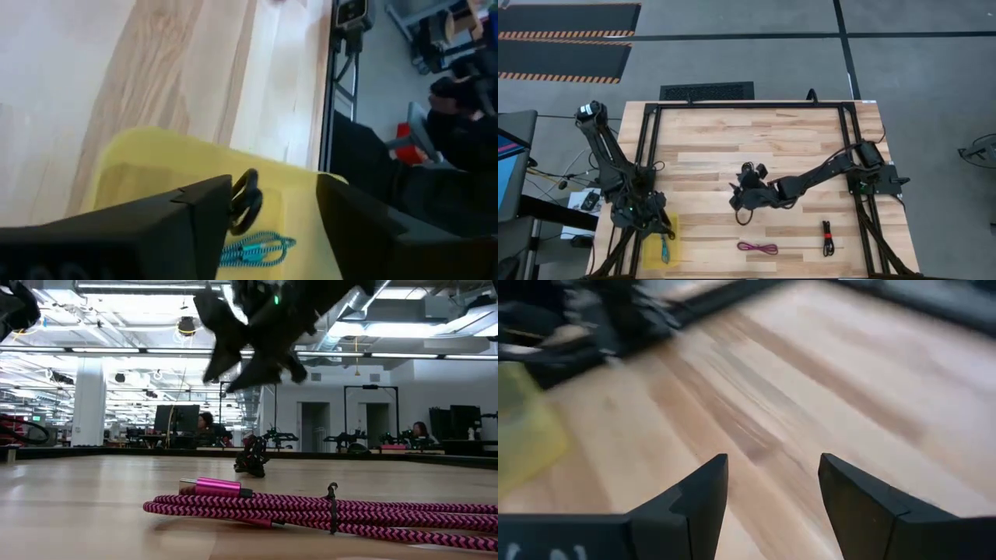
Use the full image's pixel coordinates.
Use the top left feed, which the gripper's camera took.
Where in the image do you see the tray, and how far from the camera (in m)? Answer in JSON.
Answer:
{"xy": [147, 168], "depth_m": 0.176}

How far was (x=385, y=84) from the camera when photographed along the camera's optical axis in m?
2.816

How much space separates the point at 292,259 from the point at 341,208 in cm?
18.1

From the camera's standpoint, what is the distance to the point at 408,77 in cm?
333.0

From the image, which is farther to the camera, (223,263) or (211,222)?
(223,263)

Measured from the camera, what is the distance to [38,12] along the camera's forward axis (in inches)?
5.83

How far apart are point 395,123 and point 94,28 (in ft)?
10.314

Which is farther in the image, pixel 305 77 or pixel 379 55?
pixel 379 55

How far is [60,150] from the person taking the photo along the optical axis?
0.145m

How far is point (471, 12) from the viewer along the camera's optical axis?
9.755ft

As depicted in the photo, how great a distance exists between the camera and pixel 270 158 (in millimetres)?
255

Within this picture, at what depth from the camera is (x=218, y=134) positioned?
0.219 meters

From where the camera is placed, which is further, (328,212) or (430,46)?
(430,46)

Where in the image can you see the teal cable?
(257, 249)

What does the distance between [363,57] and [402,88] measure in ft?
3.263

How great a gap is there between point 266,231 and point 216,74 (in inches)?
5.96

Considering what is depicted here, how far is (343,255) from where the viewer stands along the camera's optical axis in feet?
0.269

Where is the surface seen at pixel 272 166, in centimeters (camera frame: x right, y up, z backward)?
(2.1, -2.4, -24.5)

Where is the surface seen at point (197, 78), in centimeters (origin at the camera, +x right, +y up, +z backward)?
(-4.5, 5.5, -21.4)
